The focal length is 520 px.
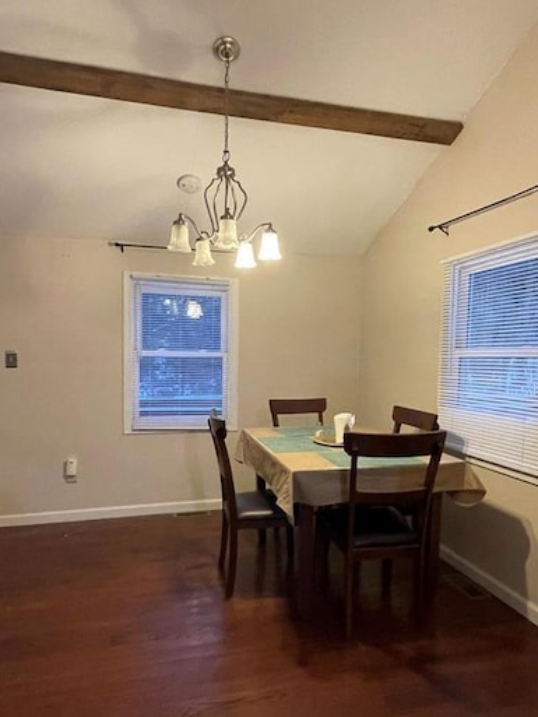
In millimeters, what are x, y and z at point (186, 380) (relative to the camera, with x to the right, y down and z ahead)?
(-671, 196, 4304)

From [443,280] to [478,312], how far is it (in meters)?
0.41

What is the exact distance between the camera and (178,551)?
11.1 ft

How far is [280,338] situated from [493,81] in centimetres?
231

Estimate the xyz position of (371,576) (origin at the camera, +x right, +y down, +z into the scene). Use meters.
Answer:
(0.61, 1.31, 3.05)

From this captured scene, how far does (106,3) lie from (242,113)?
0.82 metres

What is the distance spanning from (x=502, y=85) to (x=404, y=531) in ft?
7.88

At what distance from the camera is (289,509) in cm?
239

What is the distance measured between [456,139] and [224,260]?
1.88m

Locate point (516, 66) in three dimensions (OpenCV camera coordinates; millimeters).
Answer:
(1276, -1494, 2768)

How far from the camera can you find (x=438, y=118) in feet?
10.4

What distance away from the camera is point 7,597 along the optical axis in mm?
2730

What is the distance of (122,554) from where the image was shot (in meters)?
3.32

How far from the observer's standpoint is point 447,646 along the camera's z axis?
2.29 meters

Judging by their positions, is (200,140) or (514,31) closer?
(514,31)

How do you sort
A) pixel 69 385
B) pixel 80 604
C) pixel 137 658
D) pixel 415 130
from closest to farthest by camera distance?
pixel 137 658
pixel 80 604
pixel 415 130
pixel 69 385

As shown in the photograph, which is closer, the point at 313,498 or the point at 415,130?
the point at 313,498

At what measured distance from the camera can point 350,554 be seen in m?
2.36

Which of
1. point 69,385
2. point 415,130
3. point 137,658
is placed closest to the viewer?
point 137,658

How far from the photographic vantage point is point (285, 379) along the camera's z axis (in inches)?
175

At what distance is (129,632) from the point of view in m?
2.40

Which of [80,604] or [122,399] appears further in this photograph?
[122,399]

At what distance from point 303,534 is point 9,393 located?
8.42ft
